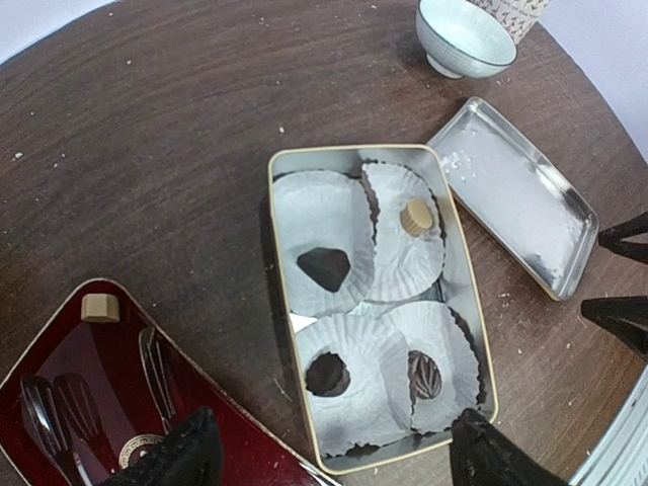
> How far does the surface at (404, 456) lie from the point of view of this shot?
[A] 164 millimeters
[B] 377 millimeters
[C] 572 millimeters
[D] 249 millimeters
[A] 164 millimeters
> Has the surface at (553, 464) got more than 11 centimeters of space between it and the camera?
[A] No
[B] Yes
[B] Yes
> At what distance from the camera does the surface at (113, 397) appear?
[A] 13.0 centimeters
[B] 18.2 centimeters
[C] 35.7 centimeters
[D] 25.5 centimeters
[B] 18.2 centimeters
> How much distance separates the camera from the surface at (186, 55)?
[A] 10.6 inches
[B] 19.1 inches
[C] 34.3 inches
[A] 10.6 inches
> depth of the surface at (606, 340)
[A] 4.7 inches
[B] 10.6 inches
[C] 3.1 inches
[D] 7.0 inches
[B] 10.6 inches
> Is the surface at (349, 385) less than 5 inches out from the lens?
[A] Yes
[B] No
[B] No
